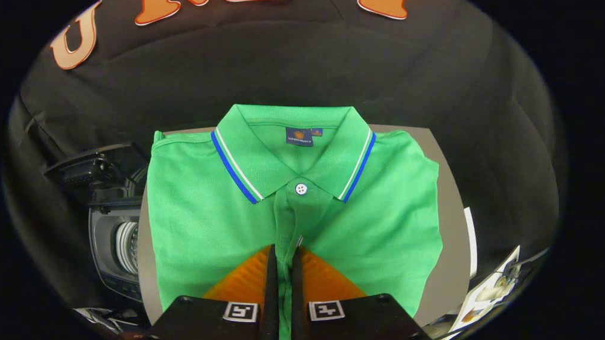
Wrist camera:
Input: How much farther than the folded green polo shirt at column 195, row 221 is pixel column 193, row 87 from the camera (mm)?
Output: 326
Input: How much farther than pixel column 197, row 172 is pixel column 411, row 71 from the camera (mm)?
Output: 328
Input: How much farther than pixel column 334, row 234 is pixel column 420, row 73 from the camera (mm)?
Output: 338
